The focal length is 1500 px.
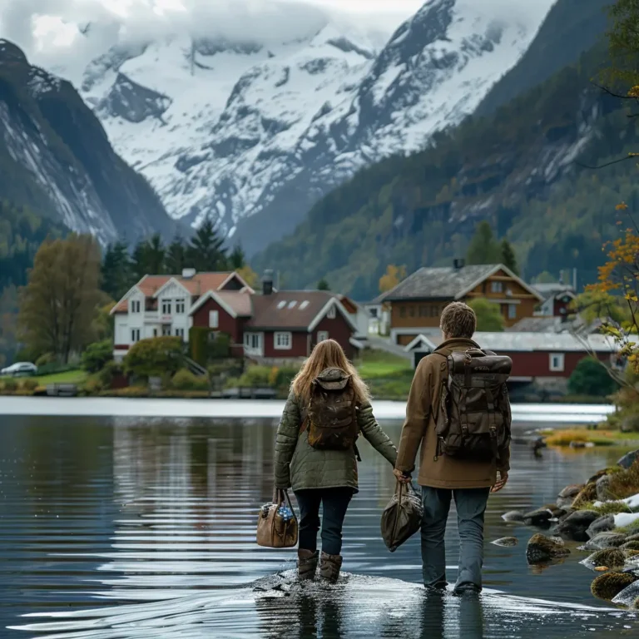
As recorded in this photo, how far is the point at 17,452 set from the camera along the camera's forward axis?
36.8 meters

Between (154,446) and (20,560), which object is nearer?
(20,560)

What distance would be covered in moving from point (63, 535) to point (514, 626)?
8.28 metres

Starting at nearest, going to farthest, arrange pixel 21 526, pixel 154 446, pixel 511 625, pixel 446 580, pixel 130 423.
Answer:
pixel 511 625
pixel 446 580
pixel 21 526
pixel 154 446
pixel 130 423

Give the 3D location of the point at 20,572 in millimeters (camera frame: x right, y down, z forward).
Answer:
(-2874, 2426, 14445)

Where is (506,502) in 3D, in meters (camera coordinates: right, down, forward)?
(2.92, 2.86, 23.52)

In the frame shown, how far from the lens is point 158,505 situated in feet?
73.6

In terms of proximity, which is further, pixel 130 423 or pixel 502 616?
pixel 130 423

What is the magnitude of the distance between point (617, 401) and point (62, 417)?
85.0ft

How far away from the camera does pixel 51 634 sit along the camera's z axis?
35.8 feet

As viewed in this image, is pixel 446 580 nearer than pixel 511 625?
No

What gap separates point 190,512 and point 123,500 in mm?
2254

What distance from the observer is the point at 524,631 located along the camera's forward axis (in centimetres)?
1071

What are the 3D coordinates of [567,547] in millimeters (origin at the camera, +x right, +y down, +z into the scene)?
(2799, 2582, 17000)

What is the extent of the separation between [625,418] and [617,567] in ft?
111

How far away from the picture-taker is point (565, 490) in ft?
76.1

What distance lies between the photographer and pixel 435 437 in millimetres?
11617

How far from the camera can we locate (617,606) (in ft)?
40.2

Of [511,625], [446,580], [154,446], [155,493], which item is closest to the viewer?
[511,625]

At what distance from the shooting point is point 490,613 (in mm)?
11414

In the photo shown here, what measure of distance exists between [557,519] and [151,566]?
729 centimetres

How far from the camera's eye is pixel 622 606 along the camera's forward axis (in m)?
12.2

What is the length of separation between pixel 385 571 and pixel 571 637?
4.41 m
